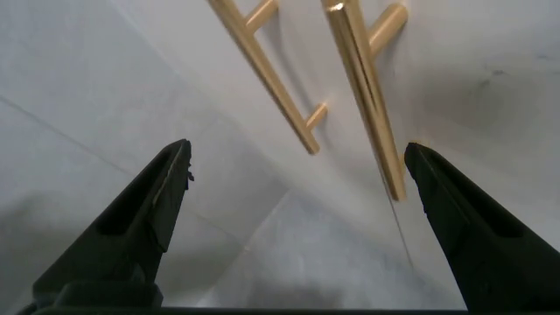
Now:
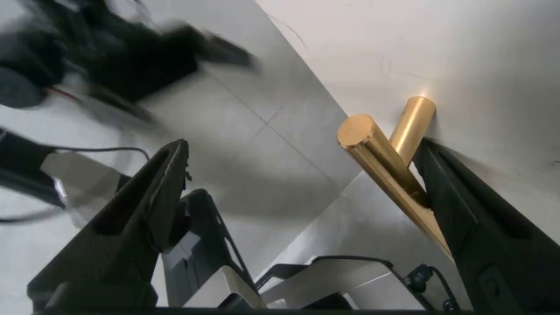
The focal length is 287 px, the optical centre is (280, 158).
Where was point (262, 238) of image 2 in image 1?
out of view
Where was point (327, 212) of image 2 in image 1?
[229, 272]
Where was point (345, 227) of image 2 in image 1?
[249, 285]
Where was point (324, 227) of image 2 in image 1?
[228, 289]
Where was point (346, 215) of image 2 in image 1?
[248, 272]
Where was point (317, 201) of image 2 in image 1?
[216, 264]
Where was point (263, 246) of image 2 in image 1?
out of view
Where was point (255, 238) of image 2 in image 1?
out of view
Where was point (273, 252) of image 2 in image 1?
out of view
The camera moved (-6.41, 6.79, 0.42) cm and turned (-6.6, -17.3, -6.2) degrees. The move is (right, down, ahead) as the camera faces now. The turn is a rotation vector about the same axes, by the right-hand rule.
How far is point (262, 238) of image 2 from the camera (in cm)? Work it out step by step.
In image 1: out of view, so can't triangulate
Depth by eye ≈ 87.6 cm
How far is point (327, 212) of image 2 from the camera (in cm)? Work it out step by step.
In image 1: (229, 272)
Lens distortion: small
With the camera's turn undone = (229, 272) rotated by (6.6, 17.3, 6.2) degrees = (307, 233)
Disparity in y = 233 - 212 = 21 px
Pixels from centre = 233 - 158 = 75 px
Depth = (focal length * move down - pixels from centre * move ahead) / disparity = (287 * 6.79 - 75 * 0.42) / 21 = (1948.73 - 31.5) / 21 = 1917.23 / 21 = 91.3 cm
